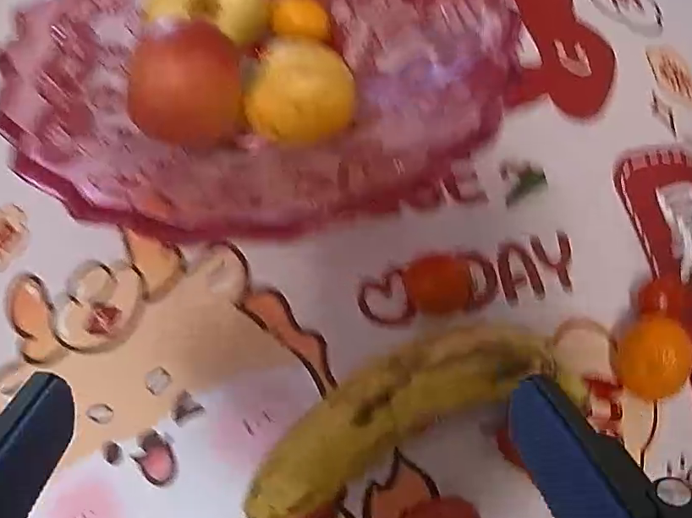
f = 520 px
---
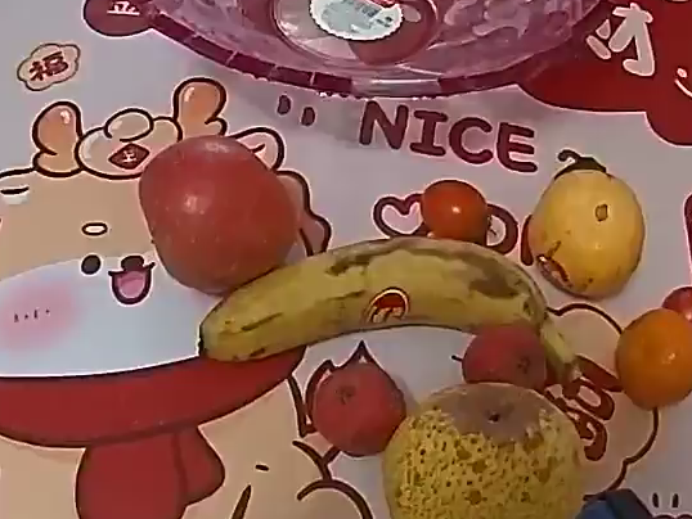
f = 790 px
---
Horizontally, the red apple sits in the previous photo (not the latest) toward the left.
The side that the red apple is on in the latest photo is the left.
